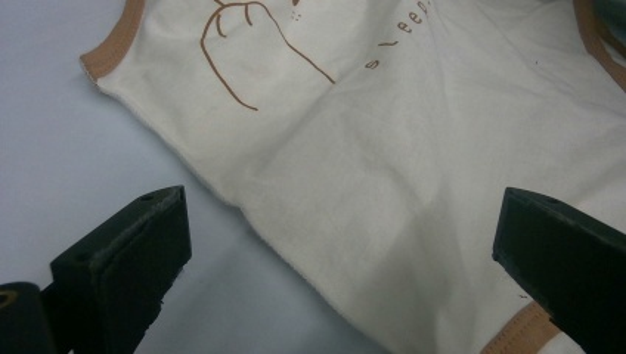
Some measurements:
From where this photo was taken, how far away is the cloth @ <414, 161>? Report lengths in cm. 15.0
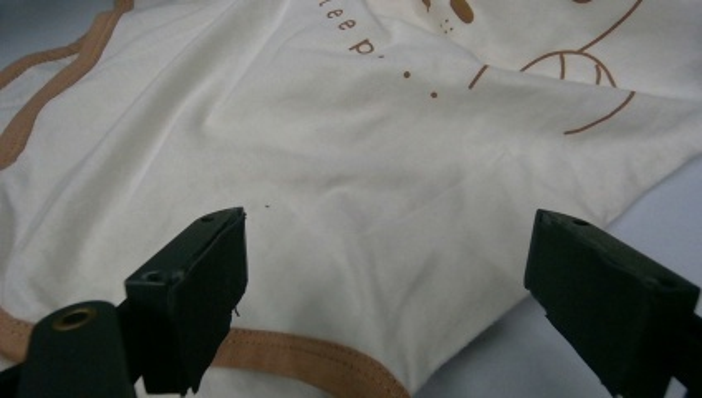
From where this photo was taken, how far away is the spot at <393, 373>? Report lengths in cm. 10.6
